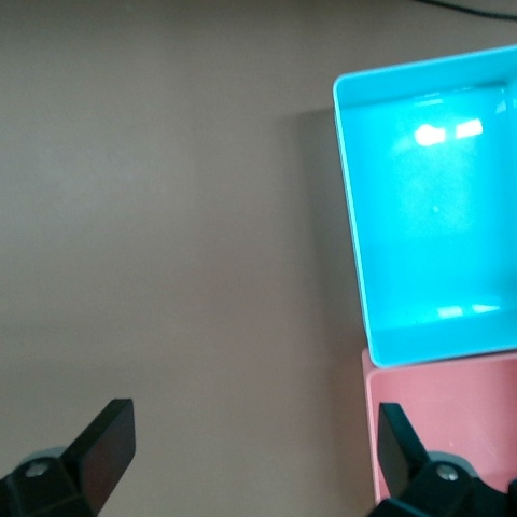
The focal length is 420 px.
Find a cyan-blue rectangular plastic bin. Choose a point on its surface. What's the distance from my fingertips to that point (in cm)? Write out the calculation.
Where the fingertips would meet: at (259, 411), depth ≈ 16.4 cm
Cyan-blue rectangular plastic bin: at (455, 144), depth ≈ 53.8 cm
Forward = object depth - fingertip depth = 53.8 - 16.4 = 37.4 cm
Right of the fingertips ≈ 22.9 cm
Down from the fingertips ≈ -20.9 cm
Straight-line distance = √(forward² + right² + down²) = √(37.4² + 22.9² + (-20.9)²) = 48.6 cm
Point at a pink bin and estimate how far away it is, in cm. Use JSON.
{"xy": [503, 411], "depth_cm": 57.5}
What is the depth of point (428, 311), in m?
0.566
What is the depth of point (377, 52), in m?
0.525
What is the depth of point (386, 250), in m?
0.557
